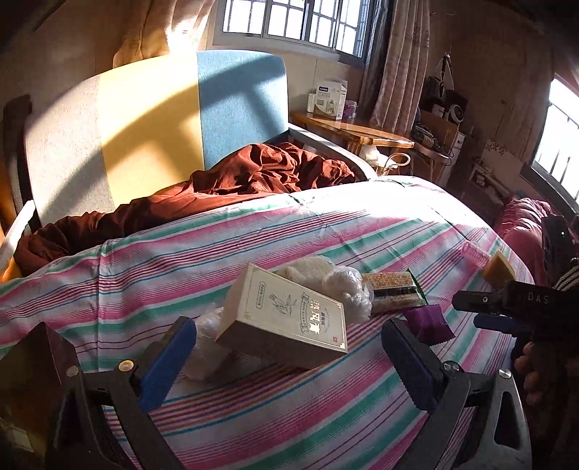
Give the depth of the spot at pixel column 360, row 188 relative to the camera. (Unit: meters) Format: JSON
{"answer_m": 0.489}

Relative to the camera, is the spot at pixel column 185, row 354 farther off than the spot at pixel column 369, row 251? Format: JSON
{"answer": false}

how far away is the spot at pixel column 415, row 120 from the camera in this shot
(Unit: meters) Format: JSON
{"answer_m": 1.451}

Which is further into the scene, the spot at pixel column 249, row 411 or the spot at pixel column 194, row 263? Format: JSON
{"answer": "spot at pixel column 194, row 263"}

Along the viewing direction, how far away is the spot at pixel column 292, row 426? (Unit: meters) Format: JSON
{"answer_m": 0.150}

